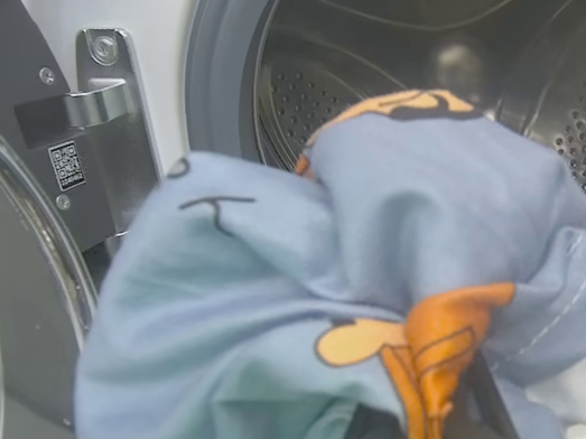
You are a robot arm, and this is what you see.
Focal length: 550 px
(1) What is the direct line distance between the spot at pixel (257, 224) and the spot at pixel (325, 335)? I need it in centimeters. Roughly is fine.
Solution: The distance from the spot at pixel (257, 224) to the spot at pixel (325, 335) is 2 cm.
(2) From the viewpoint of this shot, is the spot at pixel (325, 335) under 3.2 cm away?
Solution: No
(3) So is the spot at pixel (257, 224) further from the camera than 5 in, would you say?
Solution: No
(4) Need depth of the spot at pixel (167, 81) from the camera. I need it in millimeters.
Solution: Looking through the camera, the spot at pixel (167, 81) is about 318 mm away.
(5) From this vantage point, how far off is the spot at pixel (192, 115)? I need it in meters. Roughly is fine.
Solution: The camera sees the spot at pixel (192, 115) at a depth of 0.32 m.
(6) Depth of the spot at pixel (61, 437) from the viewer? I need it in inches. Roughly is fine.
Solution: From where the picture was taken, the spot at pixel (61, 437) is about 9 in away.
